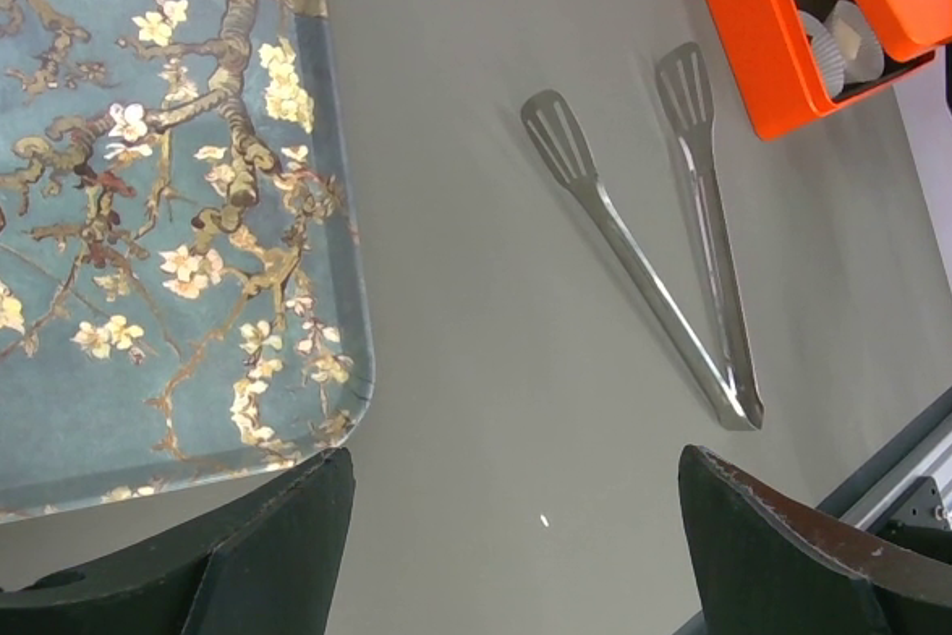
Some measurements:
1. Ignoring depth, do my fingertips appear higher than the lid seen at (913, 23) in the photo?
no
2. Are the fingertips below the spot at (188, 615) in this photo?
no
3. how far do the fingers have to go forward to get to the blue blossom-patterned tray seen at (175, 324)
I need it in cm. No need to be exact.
~12 cm
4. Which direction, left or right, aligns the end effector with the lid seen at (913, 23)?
right
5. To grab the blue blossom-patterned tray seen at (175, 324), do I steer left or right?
left
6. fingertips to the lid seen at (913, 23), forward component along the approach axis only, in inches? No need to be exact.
~14 in
